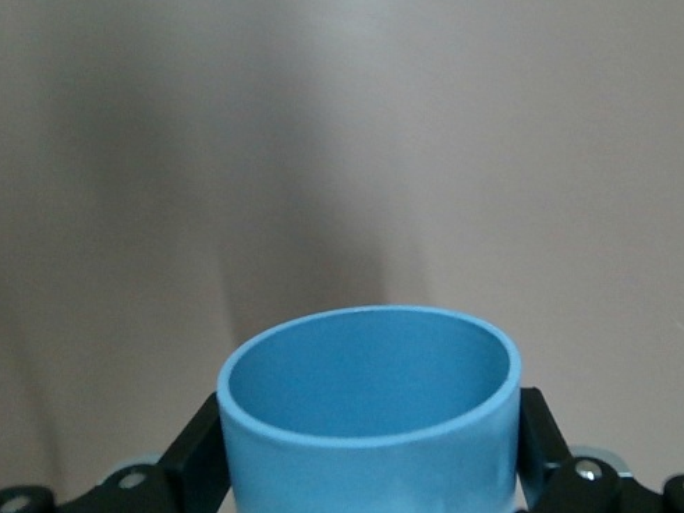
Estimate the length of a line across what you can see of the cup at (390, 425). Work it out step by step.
Actual size ~ 7.0 cm
Opposite edges: (223, 425), (517, 425)
Apparent size = 517 - 223 = 294 px
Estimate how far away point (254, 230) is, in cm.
23.7
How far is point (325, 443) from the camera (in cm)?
11.1
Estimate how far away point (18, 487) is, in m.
0.11
